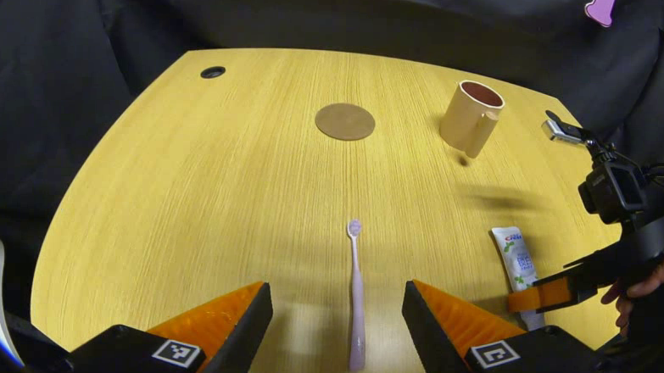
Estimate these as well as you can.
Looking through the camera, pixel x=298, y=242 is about 0.272 meters away.
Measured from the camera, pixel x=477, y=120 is 0.327 meters away.
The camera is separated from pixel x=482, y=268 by 0.263 meters.
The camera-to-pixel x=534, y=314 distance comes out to 0.204 meters.
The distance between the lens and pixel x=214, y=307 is 0.113 meters.
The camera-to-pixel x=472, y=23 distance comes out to 0.486 meters.
